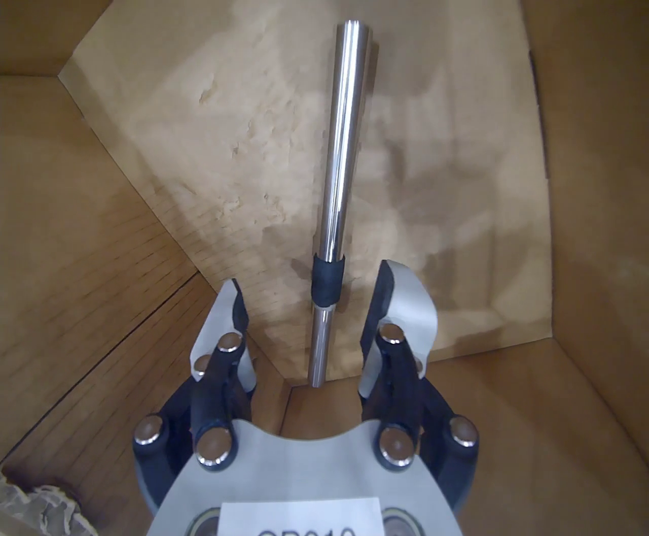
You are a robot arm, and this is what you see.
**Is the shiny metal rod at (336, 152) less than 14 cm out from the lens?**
yes

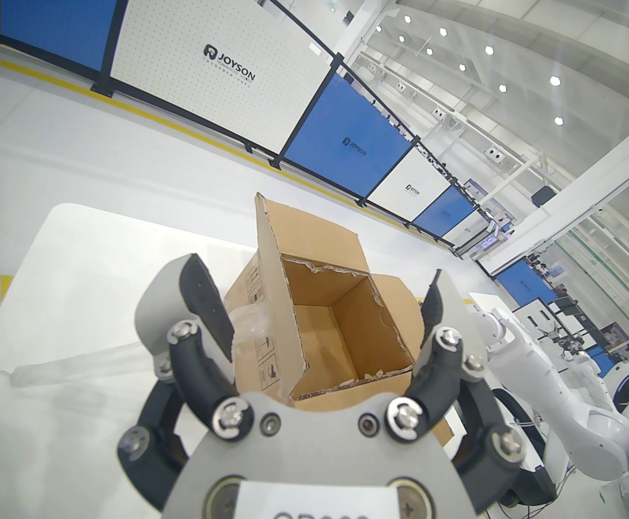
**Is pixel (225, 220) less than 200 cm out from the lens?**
yes

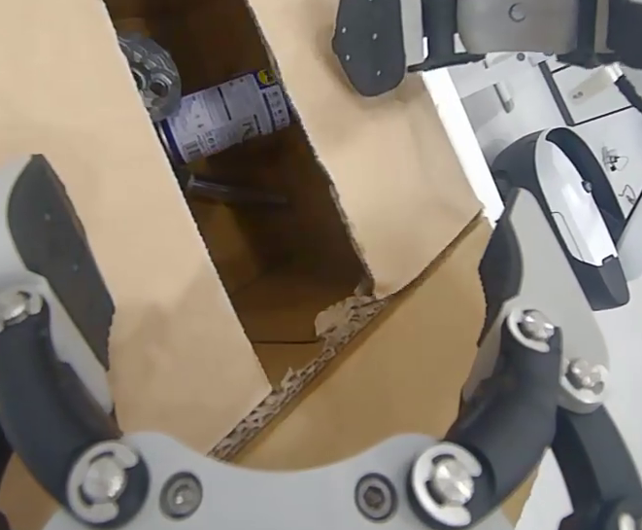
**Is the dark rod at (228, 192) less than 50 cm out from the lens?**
yes

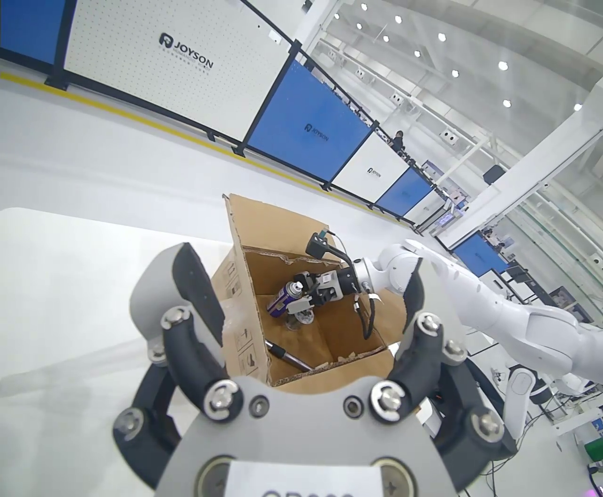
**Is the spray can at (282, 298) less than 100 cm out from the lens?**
yes

